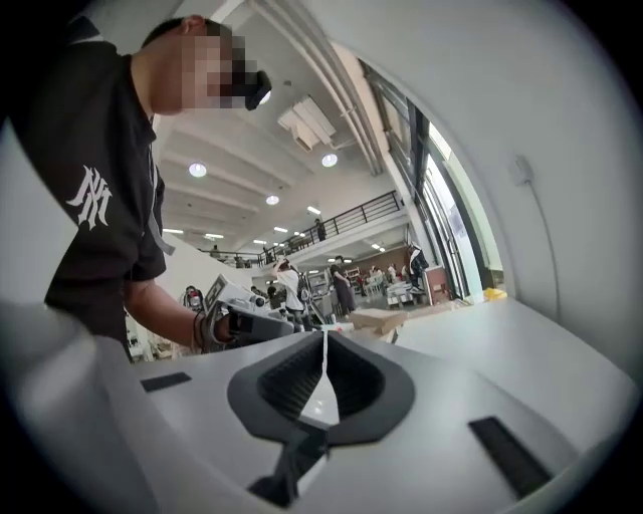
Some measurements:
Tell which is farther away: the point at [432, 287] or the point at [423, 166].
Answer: The point at [432, 287]
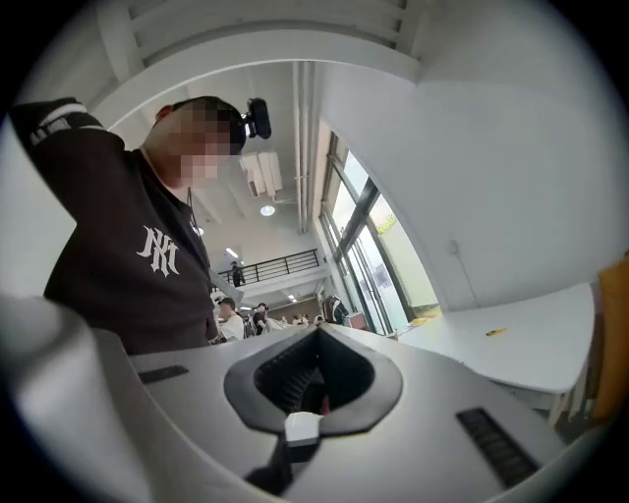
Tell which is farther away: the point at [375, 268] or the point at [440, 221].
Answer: The point at [375, 268]
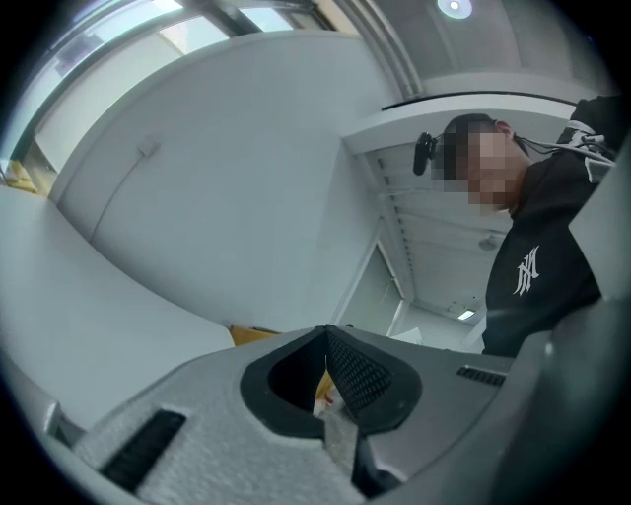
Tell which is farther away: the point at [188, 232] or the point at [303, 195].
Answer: The point at [303, 195]
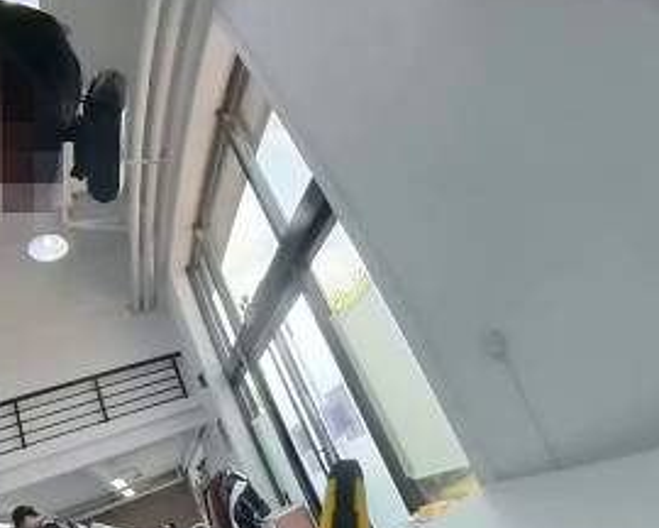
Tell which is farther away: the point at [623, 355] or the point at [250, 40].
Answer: The point at [250, 40]
